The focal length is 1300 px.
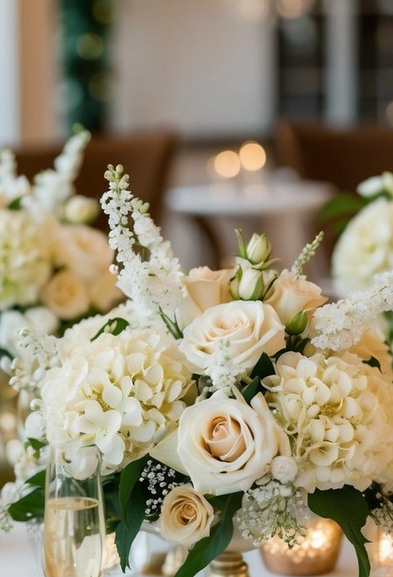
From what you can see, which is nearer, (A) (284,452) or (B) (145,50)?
(A) (284,452)

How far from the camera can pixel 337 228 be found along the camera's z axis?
6.57 ft

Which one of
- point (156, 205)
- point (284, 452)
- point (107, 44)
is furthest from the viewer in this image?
point (107, 44)

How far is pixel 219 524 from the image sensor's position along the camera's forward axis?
3.61ft

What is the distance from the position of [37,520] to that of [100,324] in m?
0.19

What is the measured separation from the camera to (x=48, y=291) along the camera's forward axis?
182 centimetres

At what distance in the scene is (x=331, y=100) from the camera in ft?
31.9

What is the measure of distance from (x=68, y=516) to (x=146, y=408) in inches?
5.6

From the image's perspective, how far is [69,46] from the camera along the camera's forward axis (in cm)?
830

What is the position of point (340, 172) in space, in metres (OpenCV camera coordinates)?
(0.38, -0.31, 3.49)

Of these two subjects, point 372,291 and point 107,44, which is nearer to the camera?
point 372,291

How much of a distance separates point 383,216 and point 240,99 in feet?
25.8

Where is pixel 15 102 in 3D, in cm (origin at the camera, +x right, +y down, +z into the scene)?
(-88, -91, 642)

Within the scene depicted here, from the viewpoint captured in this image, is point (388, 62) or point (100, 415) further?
point (388, 62)

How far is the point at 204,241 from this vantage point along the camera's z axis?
16.8ft

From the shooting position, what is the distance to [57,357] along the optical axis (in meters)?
1.22

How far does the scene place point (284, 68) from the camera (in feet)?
31.9

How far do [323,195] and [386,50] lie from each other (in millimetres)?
3604

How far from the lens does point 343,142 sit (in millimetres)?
3515

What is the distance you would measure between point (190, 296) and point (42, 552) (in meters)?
0.27

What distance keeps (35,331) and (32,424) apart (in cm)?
9

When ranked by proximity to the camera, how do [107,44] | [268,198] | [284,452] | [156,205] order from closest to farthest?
1. [284,452]
2. [156,205]
3. [268,198]
4. [107,44]

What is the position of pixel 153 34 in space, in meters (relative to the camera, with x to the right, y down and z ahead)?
(-0.31, -1.84, 9.56)
